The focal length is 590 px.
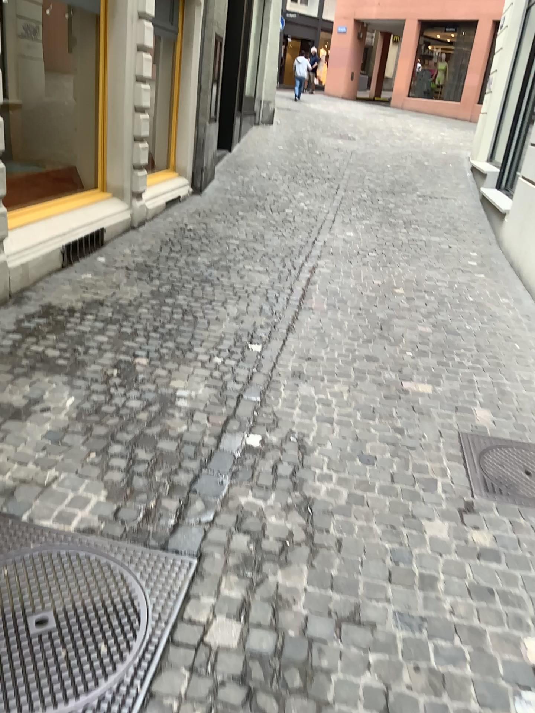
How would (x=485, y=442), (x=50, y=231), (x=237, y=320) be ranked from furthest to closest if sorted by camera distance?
1. (x=50, y=231)
2. (x=237, y=320)
3. (x=485, y=442)

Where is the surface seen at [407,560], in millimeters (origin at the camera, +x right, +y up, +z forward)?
(537, -808, 2275)

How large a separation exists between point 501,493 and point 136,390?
195cm

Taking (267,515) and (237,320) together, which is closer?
(267,515)

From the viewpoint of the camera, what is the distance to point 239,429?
120 inches

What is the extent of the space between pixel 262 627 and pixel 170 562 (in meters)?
0.42

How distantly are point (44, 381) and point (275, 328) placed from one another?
1702mm

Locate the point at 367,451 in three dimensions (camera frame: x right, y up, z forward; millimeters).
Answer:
(503, -509, 2951)

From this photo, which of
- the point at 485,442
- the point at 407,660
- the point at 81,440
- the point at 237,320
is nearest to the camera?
the point at 407,660

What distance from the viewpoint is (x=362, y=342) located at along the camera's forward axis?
4195 millimetres

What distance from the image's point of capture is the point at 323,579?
7.01 ft

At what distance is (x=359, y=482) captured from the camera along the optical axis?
2.70 metres

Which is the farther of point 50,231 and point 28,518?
point 50,231

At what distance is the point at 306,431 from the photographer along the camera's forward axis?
3.07m

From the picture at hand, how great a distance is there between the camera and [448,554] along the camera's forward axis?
2.33 metres

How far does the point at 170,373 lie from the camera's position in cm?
356

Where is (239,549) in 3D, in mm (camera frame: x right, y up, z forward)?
(-102, -757, 2250)

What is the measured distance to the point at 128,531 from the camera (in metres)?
2.28

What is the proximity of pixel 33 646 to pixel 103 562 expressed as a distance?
36cm

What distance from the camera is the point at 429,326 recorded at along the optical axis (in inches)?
179

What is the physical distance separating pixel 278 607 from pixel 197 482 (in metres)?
0.75

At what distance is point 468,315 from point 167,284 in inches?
96.8

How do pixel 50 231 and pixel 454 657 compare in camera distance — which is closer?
pixel 454 657
